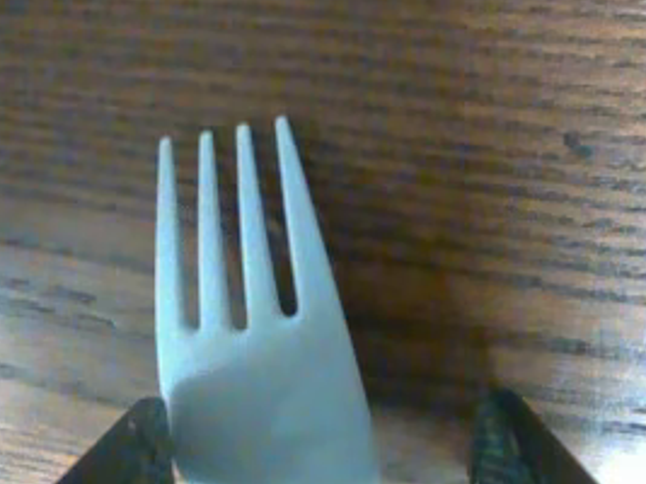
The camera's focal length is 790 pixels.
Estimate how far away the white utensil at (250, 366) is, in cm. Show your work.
Physical size ≈ 2.4 cm
Endpoints: (161, 386), (350, 345)
Size in pixels = √((350 - 161)² + (386 - 345)²) = 193 px
Depth = focal length · physical size / size in pixels = 790 · 2.4 / 193 = 9.8 cm
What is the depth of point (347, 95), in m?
0.10
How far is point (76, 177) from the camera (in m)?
0.11
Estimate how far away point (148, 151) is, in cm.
10.3
